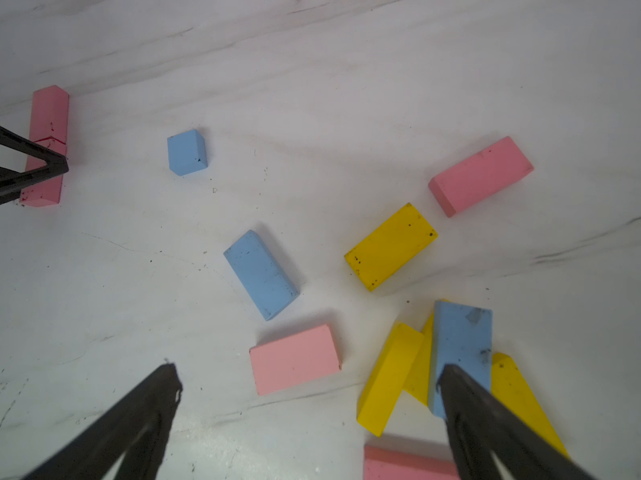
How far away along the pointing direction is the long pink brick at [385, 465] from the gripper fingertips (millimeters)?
24 millimeters
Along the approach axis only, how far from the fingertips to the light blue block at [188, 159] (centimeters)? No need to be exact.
17 centimeters
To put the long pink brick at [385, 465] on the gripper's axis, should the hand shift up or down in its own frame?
Down
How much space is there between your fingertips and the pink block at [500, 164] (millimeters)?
192 millimeters
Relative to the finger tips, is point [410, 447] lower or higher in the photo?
Lower
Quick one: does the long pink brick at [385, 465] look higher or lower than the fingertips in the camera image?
Lower
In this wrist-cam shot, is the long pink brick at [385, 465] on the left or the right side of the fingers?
Right
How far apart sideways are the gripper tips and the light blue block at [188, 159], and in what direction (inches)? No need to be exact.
4 inches left
